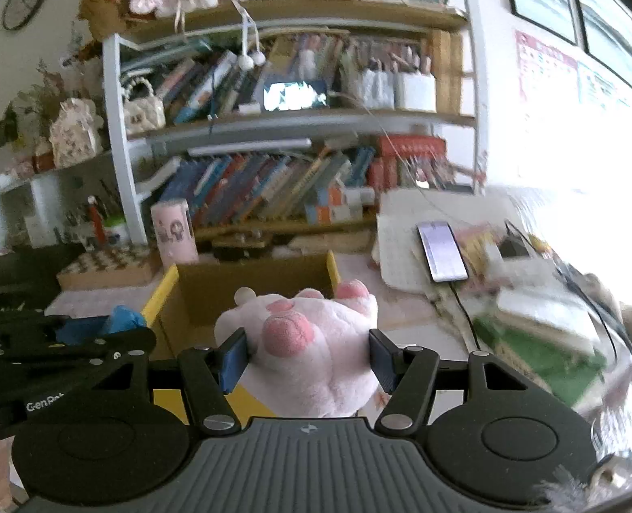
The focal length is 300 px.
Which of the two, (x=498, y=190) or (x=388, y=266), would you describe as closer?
(x=388, y=266)

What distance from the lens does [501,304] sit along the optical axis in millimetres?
386

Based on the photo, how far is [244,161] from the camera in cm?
75.3

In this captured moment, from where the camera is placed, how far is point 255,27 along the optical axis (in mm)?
549

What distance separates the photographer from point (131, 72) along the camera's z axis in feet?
1.743

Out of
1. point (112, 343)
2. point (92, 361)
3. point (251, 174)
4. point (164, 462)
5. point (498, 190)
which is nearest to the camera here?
point (164, 462)

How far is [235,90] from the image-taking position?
2.212 ft

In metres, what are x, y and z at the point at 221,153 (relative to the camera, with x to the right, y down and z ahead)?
(-0.239, -0.265, 0.716)

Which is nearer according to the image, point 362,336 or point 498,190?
point 362,336

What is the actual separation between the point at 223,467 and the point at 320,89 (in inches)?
29.21

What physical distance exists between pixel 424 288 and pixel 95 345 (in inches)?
19.99

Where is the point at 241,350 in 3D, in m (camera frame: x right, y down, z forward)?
(-0.030, 0.037, 0.114)

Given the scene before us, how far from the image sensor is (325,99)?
649 millimetres

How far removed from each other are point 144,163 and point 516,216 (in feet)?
3.391

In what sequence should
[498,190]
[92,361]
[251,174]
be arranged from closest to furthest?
[92,361] → [251,174] → [498,190]

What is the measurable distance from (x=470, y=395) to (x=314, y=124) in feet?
2.756

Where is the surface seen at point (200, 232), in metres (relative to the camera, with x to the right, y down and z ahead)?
(-0.308, -0.065, 0.771)

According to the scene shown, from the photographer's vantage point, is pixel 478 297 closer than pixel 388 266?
Yes

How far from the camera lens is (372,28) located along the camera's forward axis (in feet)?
2.154

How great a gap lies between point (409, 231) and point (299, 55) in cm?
50.9

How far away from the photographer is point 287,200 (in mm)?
808

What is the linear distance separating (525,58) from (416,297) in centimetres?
122.4

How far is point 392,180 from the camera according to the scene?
0.818 m
